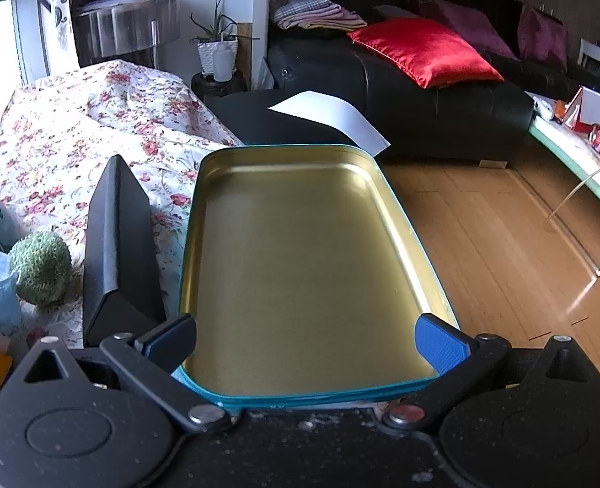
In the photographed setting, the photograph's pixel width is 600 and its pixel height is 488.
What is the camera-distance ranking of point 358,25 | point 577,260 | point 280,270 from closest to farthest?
point 280,270
point 577,260
point 358,25

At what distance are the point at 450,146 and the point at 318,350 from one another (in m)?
1.04

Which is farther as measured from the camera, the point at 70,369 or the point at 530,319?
the point at 530,319

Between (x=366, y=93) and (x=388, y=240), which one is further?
(x=366, y=93)

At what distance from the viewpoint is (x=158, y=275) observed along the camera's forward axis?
0.839ft

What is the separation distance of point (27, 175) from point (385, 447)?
1.620 feet

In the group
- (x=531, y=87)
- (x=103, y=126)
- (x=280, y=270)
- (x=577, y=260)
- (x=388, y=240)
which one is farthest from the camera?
(x=531, y=87)

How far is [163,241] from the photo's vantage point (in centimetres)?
28.6

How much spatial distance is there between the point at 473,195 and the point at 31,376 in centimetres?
118.2

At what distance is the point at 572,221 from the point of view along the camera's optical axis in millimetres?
961

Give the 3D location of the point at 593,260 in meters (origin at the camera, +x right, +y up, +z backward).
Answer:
(0.978, -0.065, -0.827)

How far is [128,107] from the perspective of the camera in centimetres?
47.9

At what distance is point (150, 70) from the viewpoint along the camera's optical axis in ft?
2.01

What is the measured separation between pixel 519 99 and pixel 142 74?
1198mm

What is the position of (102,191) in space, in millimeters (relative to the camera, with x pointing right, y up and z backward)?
(-165, 42, -248)

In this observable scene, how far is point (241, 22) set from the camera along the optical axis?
0.97 meters

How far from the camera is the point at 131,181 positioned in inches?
10.76

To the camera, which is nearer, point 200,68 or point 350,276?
point 350,276

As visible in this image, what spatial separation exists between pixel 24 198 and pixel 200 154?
0.762 feet

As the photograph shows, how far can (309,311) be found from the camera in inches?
10.37

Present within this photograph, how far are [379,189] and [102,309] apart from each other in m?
0.29

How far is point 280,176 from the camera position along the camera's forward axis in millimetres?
391

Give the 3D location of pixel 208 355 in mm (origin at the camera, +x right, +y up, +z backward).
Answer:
(-65, -79, -227)
